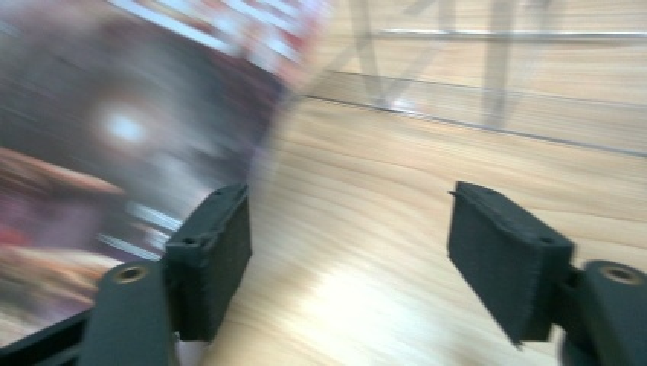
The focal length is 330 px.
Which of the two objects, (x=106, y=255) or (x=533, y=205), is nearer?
(x=106, y=255)

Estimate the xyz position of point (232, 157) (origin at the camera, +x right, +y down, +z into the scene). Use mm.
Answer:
(-42, -12, 156)

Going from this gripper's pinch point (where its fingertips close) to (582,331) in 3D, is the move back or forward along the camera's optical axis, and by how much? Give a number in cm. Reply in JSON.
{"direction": "back", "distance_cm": 5.2}

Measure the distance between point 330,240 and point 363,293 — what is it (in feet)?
0.119

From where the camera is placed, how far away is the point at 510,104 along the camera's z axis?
0.211m

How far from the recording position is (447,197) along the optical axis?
178mm

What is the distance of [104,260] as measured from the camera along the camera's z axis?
13.3 centimetres

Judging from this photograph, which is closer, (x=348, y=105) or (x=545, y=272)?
(x=545, y=272)

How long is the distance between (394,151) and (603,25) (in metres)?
0.186

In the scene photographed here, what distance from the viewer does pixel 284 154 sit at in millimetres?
243

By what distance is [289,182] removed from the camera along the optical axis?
0.728 ft

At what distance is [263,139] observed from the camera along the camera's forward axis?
0.536ft

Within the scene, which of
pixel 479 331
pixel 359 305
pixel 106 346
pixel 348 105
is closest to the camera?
pixel 106 346

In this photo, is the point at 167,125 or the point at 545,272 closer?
the point at 545,272

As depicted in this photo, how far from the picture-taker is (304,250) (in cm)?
18.1

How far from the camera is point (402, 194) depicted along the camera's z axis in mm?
188

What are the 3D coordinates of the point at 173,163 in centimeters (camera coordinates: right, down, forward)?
(-6.6, -0.8, 14.5)

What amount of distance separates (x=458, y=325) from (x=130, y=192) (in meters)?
0.146

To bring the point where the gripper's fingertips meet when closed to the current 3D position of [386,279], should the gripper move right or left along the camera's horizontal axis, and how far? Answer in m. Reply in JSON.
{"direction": "right", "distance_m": 0.021}

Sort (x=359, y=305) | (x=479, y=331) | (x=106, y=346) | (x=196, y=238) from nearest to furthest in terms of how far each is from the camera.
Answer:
(x=106, y=346) → (x=196, y=238) → (x=479, y=331) → (x=359, y=305)

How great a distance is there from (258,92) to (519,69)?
0.188 meters

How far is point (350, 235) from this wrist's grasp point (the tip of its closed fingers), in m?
0.071

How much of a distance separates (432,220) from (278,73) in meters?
0.109

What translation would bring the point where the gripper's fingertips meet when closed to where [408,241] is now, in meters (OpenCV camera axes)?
(0.034, 0.023, 0.055)

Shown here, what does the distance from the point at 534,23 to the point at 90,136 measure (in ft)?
1.035

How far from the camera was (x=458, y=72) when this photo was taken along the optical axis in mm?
250

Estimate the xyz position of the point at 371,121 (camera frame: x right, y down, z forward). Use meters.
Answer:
(0.035, -0.045, 0.241)
